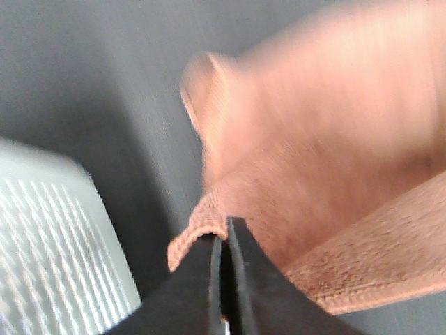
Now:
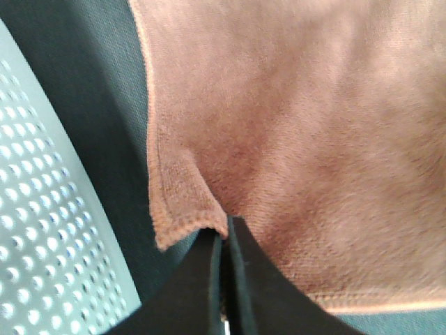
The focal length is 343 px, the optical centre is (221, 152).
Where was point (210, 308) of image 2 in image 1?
on the gripper
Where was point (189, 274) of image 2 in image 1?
on the gripper
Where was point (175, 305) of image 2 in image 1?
on the gripper
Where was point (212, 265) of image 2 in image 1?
on the gripper
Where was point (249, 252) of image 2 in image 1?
on the gripper
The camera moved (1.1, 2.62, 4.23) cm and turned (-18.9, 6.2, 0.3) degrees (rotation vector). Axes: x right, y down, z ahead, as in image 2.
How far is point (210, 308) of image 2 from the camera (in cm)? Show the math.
Same point in image 1: it moves with the camera, so can't triangulate
Depth by eye ≈ 6.8 cm
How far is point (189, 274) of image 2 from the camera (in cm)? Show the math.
Same point in image 1: it moves with the camera, so can't triangulate
Depth by eye ≈ 8.1 cm
